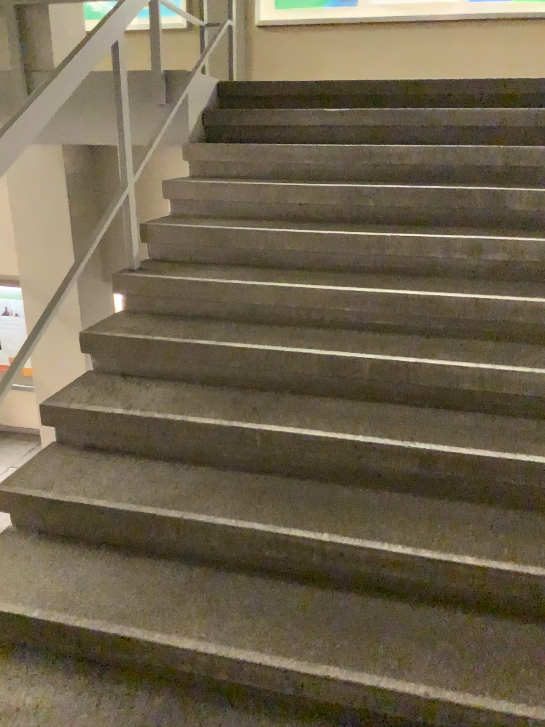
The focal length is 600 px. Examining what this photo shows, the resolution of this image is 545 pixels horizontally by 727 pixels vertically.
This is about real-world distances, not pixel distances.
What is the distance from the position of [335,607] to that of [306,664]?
19 centimetres

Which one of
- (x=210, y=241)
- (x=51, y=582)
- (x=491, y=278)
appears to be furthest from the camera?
(x=210, y=241)

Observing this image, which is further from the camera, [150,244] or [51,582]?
[150,244]

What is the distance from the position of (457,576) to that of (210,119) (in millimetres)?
2586

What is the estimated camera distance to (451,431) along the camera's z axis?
6.15 feet

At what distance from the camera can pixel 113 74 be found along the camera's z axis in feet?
6.97

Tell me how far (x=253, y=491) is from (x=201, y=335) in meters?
0.67

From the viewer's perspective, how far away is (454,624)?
5.03 ft

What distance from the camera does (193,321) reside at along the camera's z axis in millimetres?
2381

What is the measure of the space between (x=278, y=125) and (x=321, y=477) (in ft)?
6.71

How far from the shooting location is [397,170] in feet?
9.34

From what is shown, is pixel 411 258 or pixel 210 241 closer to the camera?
pixel 411 258

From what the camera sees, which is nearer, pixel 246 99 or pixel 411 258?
pixel 411 258

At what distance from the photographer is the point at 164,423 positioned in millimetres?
1948

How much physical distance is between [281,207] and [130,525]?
1.58 m

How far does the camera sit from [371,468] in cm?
184

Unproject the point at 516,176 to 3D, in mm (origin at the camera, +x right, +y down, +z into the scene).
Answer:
(1093, -799, 2672)

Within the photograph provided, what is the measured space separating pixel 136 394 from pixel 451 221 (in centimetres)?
151

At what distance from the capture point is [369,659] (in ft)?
4.69

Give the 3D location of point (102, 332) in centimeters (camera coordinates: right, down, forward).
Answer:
(-63, -9, 224)

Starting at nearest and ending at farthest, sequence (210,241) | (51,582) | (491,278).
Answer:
(51,582) < (491,278) < (210,241)

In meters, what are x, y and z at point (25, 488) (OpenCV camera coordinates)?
(-0.75, 0.41, 1.83)

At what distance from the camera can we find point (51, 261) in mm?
3467
